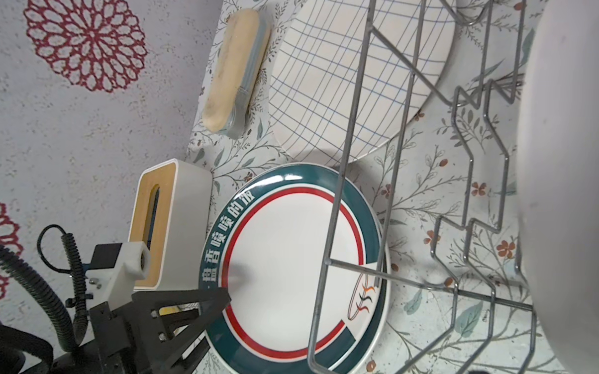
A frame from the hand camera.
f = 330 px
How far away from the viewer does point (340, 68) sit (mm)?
401
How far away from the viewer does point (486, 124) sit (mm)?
271
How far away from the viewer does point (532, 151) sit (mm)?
101
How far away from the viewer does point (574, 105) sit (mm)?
101
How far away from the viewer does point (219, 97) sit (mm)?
501
